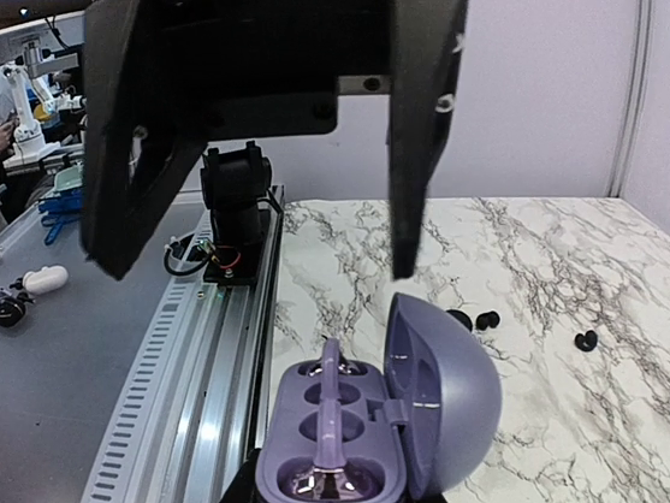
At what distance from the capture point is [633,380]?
1.107ft

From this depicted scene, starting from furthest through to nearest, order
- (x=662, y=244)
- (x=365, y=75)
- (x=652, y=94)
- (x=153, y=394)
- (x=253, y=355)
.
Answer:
1. (x=652, y=94)
2. (x=662, y=244)
3. (x=253, y=355)
4. (x=153, y=394)
5. (x=365, y=75)

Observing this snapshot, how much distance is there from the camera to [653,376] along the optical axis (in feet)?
1.111

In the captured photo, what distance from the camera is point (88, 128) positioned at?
0.267 feet

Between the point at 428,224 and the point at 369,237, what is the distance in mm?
104

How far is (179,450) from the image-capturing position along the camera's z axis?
0.972 ft

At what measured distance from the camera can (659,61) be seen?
593 mm

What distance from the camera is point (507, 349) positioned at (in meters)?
0.393

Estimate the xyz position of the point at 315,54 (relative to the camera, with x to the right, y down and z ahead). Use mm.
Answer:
(-6, -62, 121)

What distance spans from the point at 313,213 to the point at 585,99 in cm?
60.0

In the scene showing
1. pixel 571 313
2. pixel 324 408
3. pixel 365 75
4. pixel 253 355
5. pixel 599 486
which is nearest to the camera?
pixel 324 408

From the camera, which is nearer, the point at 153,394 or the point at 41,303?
the point at 153,394

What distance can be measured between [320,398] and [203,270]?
0.475m

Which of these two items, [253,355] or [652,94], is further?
[652,94]

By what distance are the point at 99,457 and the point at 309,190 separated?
59.1 centimetres

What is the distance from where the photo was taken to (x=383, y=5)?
0.103m

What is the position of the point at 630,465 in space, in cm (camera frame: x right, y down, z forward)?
(25.3, 18.0, 25.8)

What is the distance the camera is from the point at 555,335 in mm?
406

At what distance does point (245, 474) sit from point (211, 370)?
12.74 inches

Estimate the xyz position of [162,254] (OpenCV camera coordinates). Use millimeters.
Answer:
(-249, 4, 566)

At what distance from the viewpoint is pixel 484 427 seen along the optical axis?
62mm

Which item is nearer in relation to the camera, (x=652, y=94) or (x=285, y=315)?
(x=285, y=315)
